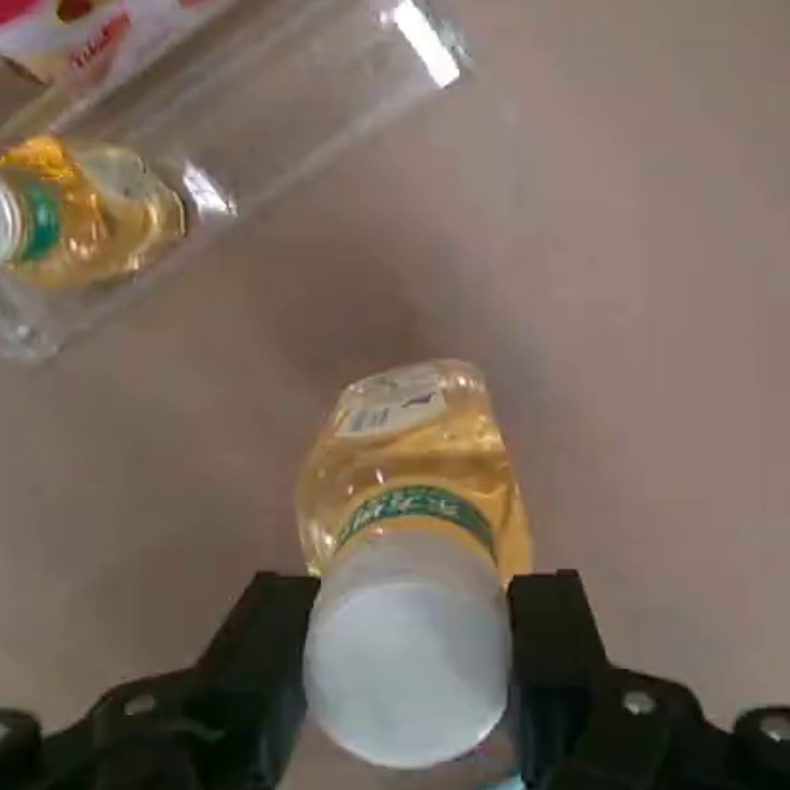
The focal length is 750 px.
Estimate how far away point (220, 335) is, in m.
0.451
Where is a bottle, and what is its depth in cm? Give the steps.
Position in the image: (72, 216)
Endpoints: (37, 137), (37, 285)
Size in the image = 285 − 137 = 148 px
True size ≈ 6.8 cm
Distance = focal length × true size / size in the image = 750 × 6.8 / 148 = 34.5 cm
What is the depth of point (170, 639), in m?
0.493
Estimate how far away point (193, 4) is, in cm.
33.3
